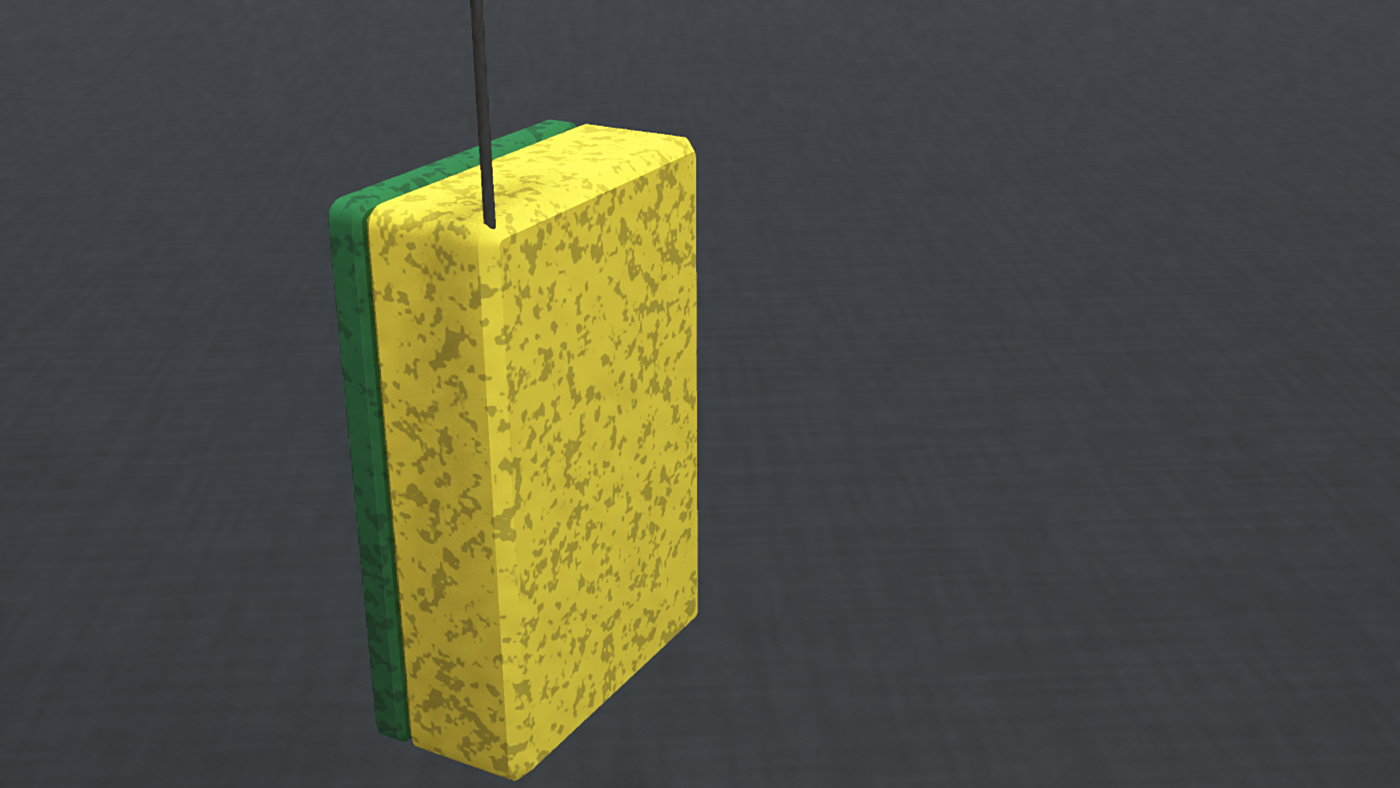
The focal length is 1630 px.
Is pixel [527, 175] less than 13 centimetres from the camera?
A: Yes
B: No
B
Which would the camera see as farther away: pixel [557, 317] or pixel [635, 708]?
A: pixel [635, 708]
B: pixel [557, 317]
A
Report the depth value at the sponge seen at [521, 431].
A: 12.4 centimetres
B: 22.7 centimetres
B
